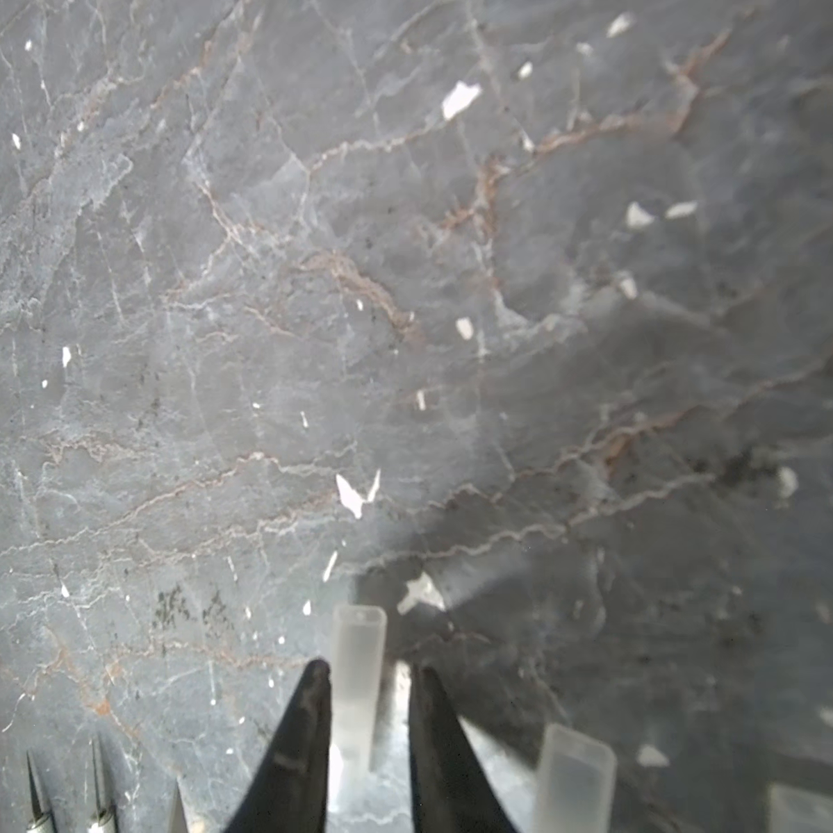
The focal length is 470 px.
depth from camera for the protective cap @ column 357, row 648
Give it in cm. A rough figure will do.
11 centimetres
